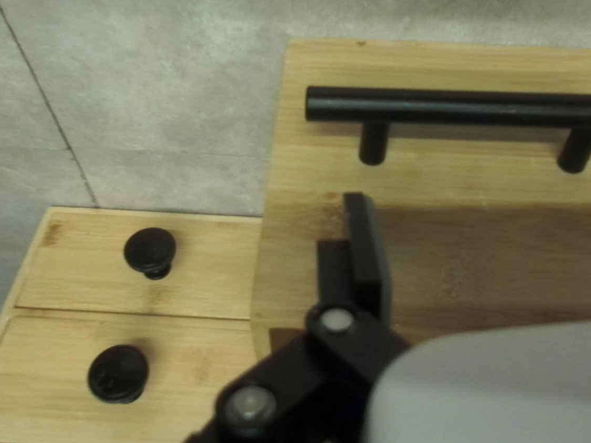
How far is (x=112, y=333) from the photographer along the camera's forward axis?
344mm

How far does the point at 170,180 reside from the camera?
36.5cm

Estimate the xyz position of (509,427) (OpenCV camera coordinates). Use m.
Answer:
(0.026, 0.025, 0.069)

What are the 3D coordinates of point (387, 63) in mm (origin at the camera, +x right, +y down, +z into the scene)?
(41, -70, 246)

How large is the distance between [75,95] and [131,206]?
103 millimetres

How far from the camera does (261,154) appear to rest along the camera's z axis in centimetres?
33.8

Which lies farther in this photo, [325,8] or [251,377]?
[325,8]

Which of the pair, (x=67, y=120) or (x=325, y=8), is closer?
(x=325, y=8)

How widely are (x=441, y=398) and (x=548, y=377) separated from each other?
15 mm

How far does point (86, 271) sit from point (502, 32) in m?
0.28

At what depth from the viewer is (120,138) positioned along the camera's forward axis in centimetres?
33.5

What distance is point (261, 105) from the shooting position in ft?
1.00

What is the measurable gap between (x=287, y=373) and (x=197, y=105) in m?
0.23

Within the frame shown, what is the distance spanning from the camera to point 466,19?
0.821 feet

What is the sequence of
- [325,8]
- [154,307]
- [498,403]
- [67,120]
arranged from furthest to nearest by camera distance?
[154,307], [67,120], [325,8], [498,403]

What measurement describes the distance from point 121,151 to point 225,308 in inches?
4.52

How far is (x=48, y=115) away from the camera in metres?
0.32

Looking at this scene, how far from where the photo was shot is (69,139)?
338 millimetres

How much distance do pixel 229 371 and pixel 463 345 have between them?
0.878ft

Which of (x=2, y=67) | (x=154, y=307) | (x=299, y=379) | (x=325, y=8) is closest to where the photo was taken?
(x=299, y=379)

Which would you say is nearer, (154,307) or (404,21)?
(404,21)

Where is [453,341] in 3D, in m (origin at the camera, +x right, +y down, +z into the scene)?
(0.023, 0.017, 0.082)

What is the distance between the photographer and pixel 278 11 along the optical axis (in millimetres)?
256
